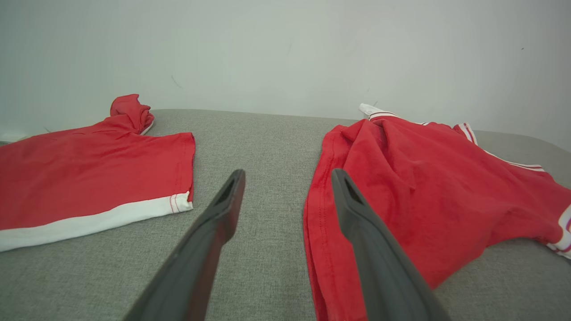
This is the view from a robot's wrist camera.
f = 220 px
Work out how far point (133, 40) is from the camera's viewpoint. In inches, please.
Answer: 20.6in.
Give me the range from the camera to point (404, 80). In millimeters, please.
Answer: 581mm.
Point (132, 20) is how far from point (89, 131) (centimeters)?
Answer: 35.9cm.
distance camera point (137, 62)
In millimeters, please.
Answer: 547mm.
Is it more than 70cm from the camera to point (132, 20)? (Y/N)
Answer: N.
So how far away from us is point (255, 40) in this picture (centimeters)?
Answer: 53.0cm.
